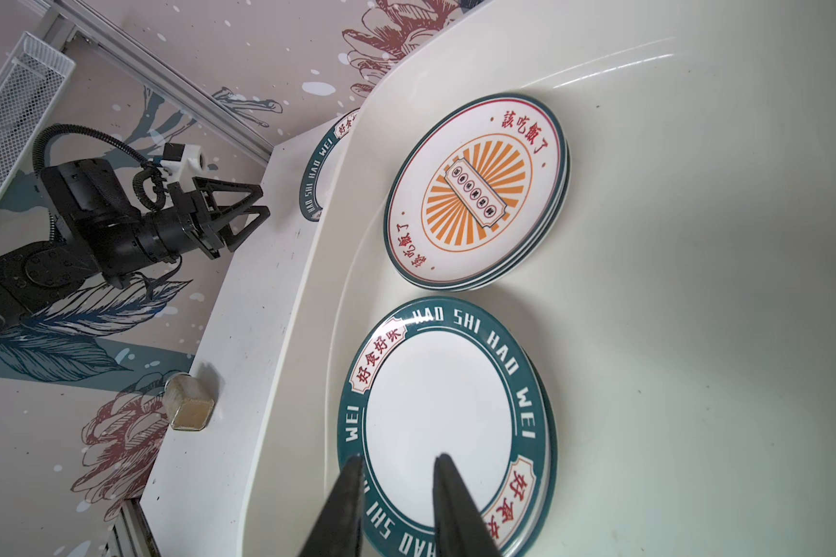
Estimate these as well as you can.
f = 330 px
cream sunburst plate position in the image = <477, 192>
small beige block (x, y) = <190, 408>
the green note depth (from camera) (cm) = Not in frame.
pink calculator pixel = No pink calculator in this image.
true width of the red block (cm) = No red block in this image.
